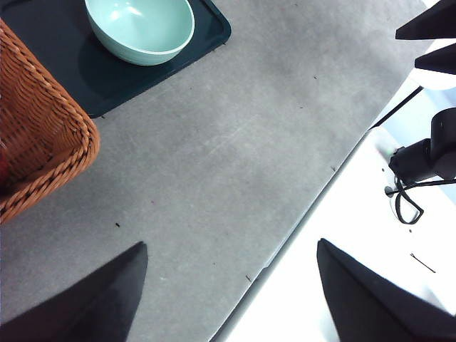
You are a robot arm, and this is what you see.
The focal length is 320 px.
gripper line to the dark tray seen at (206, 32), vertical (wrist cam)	Up: 9.5cm.
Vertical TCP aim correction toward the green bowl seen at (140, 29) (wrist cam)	Up.
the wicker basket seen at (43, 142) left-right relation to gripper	Left.
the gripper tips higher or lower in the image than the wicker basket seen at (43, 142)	Lower.
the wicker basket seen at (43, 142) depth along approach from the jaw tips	20.4cm.
